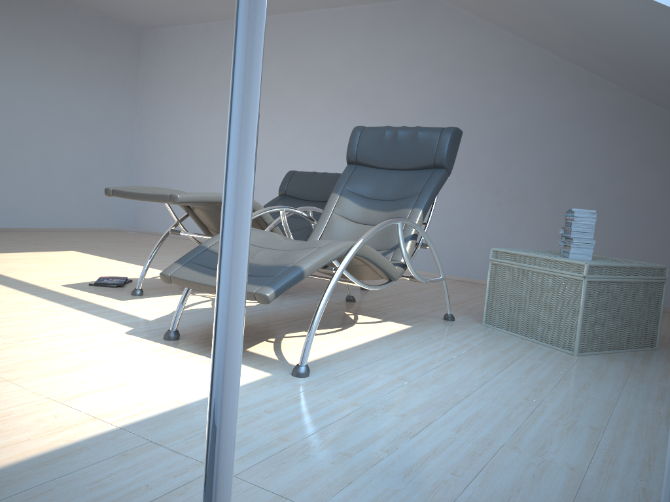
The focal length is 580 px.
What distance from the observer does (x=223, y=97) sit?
766cm

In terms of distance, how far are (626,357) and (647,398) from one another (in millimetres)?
773

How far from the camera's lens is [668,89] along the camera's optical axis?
4148 mm

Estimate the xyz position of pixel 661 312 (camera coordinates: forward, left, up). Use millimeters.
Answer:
(3470, -1951, -366)

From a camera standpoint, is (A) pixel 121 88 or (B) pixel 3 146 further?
(A) pixel 121 88

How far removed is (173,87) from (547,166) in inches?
206

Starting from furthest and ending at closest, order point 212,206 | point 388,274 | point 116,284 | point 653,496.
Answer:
1. point 116,284
2. point 212,206
3. point 388,274
4. point 653,496

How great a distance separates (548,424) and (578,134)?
402cm

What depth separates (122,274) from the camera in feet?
15.1

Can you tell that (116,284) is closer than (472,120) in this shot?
Yes

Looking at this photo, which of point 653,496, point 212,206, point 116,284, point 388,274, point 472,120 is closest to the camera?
point 653,496

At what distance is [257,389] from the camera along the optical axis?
7.17 feet

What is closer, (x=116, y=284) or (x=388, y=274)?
(x=388, y=274)

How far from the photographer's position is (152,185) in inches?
332

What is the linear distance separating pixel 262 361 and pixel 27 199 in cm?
603

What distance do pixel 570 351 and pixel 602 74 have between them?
9.91 feet

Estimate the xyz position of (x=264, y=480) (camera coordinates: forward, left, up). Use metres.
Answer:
(1.50, 0.18, -0.59)

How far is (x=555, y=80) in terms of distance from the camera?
5.48 m

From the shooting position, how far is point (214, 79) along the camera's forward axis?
25.4 feet

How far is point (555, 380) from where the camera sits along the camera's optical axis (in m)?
2.64

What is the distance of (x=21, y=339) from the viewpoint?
2.57 metres

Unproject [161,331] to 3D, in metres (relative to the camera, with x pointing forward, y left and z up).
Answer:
(2.93, 0.88, -0.40)

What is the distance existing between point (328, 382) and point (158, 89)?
7077mm
